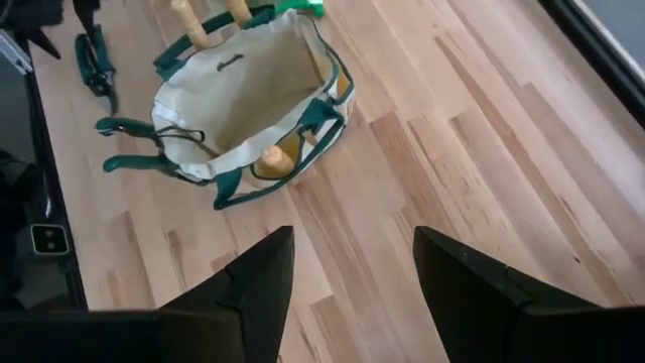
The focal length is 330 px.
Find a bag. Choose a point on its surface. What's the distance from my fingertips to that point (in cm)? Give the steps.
Where the fingertips would meet: at (360, 237), depth ≈ 10.9 cm
Bag: at (256, 95), depth ≈ 41.2 cm
Ahead = object depth − fingertip depth = 41.2 − 10.9 = 30.3 cm
Right of the fingertips ≈ -10.3 cm
Down from the fingertips ≈ -12.8 cm
Total distance = √(ahead² + right² + down²) = √(30.3² + (-10.3)² + (-12.8)²) = 34.5 cm
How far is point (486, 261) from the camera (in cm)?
7.7
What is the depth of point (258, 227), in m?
0.426
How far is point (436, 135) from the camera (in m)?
0.415
